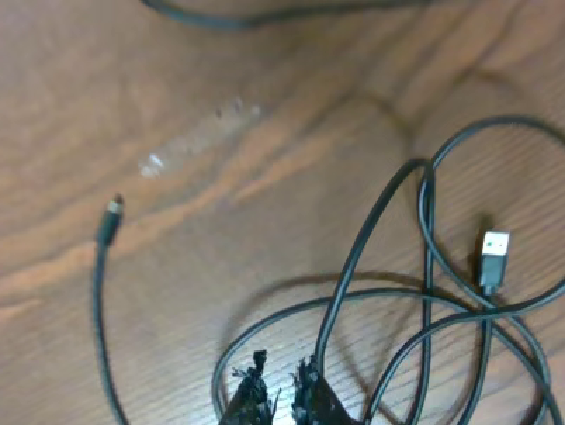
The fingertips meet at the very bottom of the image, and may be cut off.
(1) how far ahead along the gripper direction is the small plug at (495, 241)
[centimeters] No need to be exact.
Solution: The small plug at (495, 241): 15 cm.
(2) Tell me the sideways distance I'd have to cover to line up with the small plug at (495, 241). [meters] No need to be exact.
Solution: Close to 0.12 m right.
